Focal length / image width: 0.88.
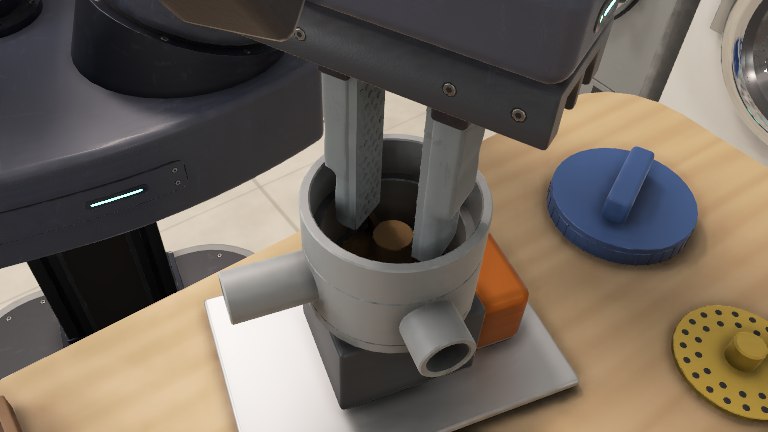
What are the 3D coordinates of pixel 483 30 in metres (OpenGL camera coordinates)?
(0.025, 0.046, -0.170)

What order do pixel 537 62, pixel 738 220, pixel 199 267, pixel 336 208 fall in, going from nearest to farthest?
pixel 537 62
pixel 336 208
pixel 738 220
pixel 199 267

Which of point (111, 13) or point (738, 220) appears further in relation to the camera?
point (111, 13)

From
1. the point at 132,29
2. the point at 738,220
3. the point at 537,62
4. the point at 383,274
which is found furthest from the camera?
the point at 132,29

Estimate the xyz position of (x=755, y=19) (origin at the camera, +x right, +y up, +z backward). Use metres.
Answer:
(0.718, 0.380, -1.313)

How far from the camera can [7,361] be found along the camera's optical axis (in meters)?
0.963

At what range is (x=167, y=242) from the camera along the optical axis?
4.760 feet

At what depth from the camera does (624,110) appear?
19.12 inches

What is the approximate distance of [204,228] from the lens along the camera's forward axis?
1482 millimetres

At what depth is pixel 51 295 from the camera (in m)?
0.897

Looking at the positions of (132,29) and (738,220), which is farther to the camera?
(132,29)

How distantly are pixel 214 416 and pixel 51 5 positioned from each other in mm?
409

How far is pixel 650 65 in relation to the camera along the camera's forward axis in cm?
156.7

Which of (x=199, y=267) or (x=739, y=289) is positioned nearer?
(x=739, y=289)

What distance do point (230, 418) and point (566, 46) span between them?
0.764ft

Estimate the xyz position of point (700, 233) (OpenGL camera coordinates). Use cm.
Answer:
(18.9, -1.0, -40.6)

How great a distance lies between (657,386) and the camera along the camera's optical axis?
0.334m

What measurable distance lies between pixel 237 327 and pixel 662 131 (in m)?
0.318

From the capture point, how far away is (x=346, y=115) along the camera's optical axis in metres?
0.235

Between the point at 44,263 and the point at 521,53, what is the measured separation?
33.07 inches

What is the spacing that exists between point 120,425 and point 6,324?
824 mm

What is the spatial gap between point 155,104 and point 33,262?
1.582 feet

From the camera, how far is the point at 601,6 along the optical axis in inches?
6.60
